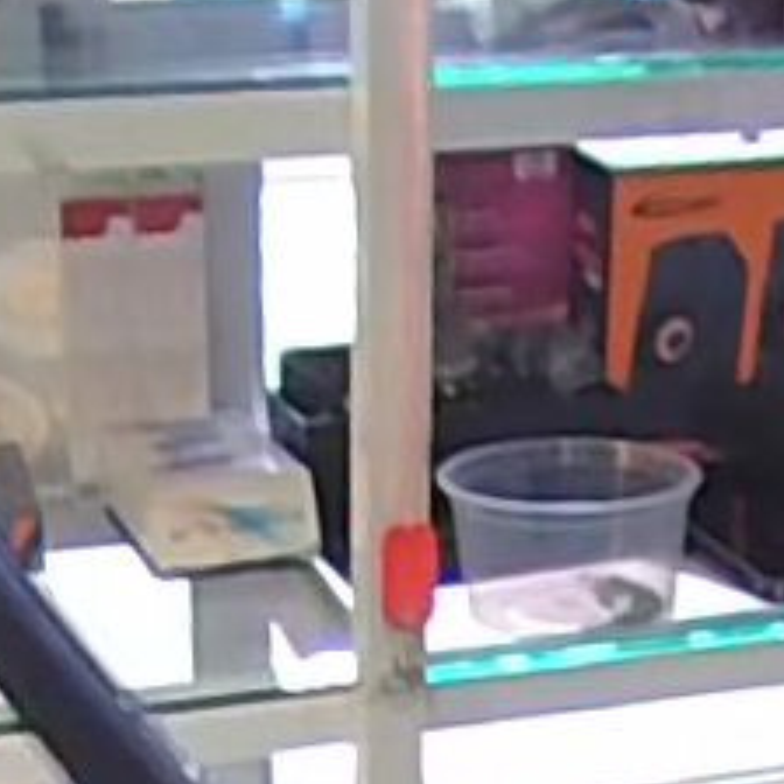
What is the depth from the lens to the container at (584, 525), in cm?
88.4
